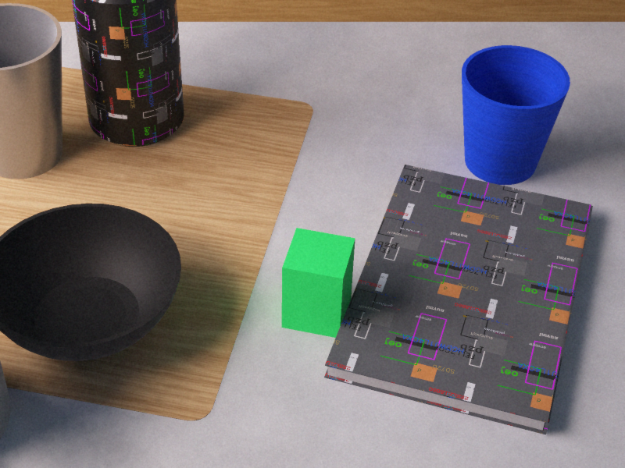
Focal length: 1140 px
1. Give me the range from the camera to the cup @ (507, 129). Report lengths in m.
0.801 meters.
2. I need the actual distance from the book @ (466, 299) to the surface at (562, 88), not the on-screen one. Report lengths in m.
0.180 meters.
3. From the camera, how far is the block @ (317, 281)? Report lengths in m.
0.703 meters.
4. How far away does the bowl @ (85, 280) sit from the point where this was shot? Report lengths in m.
0.758 meters.
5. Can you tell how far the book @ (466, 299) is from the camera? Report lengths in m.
0.744 meters.
